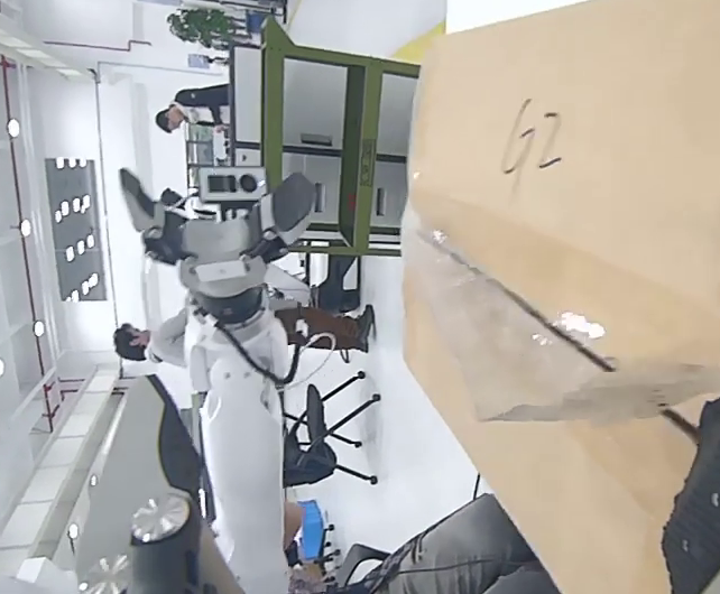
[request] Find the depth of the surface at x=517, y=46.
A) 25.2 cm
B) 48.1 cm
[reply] A)
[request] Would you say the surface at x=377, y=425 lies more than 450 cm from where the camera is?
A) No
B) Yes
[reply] A)
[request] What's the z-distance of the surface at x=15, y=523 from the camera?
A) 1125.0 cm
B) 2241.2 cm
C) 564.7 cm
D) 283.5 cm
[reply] C)
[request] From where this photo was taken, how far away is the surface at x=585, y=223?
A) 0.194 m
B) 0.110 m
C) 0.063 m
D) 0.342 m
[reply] A)
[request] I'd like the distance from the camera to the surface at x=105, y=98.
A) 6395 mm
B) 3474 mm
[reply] A)
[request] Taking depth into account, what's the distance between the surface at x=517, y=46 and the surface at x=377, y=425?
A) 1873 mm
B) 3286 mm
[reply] B)
